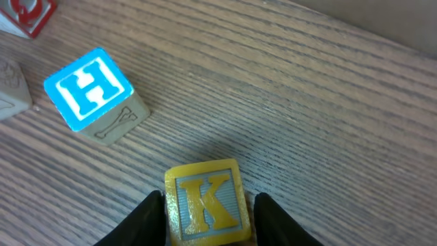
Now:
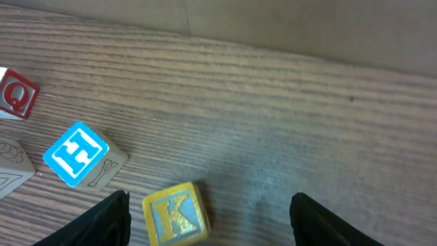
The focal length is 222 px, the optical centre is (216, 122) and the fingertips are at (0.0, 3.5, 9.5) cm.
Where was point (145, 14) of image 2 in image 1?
out of view
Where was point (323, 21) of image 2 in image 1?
out of view
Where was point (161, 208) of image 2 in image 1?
[191, 187]
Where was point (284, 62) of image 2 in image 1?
[364, 43]
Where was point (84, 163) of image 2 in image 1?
[96, 104]
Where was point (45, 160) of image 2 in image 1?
[46, 88]
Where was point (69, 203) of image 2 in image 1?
[66, 152]
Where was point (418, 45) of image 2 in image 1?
out of view
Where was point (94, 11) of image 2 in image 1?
out of view
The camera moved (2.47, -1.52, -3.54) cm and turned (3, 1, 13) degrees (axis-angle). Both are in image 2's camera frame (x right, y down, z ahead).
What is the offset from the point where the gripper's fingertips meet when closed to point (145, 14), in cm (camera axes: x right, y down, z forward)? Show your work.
Same point in image 1: out of view, so can't triangulate
Depth ≈ 18.9 cm
Right of the camera = (x − centre x) × depth / focal length = (145 − 216) × 18.9 / 222 = -6.0 cm
Down from the camera = (y − centre y) × depth / focal length = (14 − 122) × 18.9 / 222 = -9.2 cm
Offset = (right, down, depth) − fingertips = (-6.0, -9.2, 18.9) − (0.0, 3.5, 9.5) = (-6.0, -12.7, 9.4) cm
Between the fingers? no
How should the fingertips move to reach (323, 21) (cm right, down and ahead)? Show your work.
Same point in image 1: out of view, so can't triangulate
Depth ≈ 15.3 cm
Right of the camera = (x − centre x) × depth / focal length = (323 − 216) × 15.3 / 222 = 7.4 cm
Down from the camera = (y − centre y) × depth / focal length = (21 − 122) × 15.3 / 222 = -7.0 cm
Offset = (right, down, depth) − fingertips = (7.4, -7.0, 15.3) − (0.0, 3.5, 9.5) = (7.4, -10.5, 5.8) cm
Between the fingers? no
